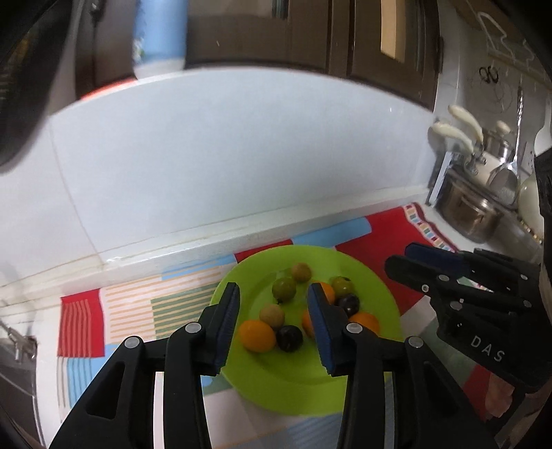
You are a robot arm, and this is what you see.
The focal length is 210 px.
Straight-line distance, the lime green plate at 276,390 to the white tiled wall at 224,155? -> 24 centimeters
Straight-line distance, pixel 352,102 to pixel 265,403? -> 36 centimeters
Straight-line distance, pixel 148,91 to pixel 271,129? -> 14 centimeters
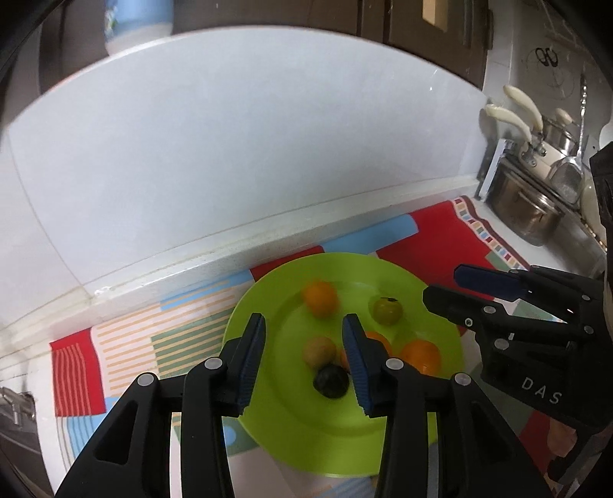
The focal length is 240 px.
Straight-line distance, the green fruit at 385,310 to the patterned mat at 126,345? -> 26 centimeters
Straight-line distance, the tan fruit at 319,352 to the lime green plate at 290,417? -> 6 centimeters
Straight-line distance, the orange at 320,297 to pixel 272,341? -> 6 centimeters
